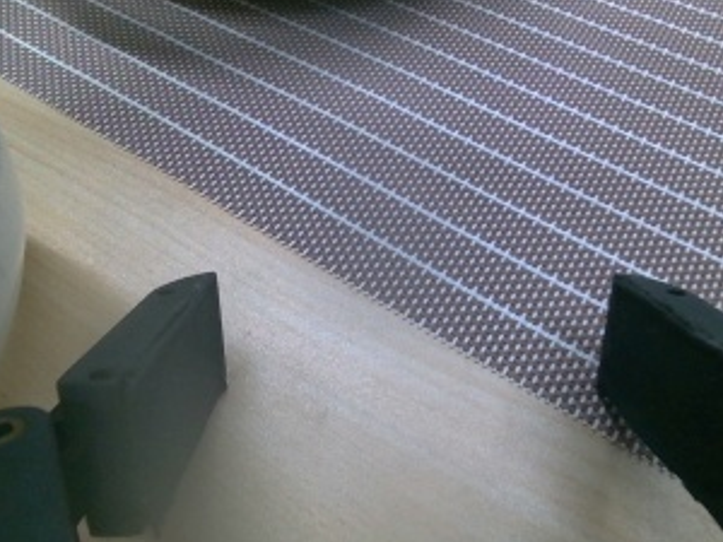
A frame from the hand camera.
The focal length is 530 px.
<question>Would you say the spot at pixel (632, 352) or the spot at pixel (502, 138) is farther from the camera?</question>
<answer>spot at pixel (502, 138)</answer>
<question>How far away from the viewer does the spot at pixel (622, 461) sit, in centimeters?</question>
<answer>9.6</answer>
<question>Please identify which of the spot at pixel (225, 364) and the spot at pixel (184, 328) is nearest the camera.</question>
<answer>spot at pixel (184, 328)</answer>
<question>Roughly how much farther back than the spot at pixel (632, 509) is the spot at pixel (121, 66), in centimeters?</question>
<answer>5.8</answer>
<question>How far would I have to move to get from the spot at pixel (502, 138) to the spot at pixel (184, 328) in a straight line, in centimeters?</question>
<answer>9.6</answer>
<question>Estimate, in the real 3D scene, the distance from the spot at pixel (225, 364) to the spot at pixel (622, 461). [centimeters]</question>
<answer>7.8</answer>
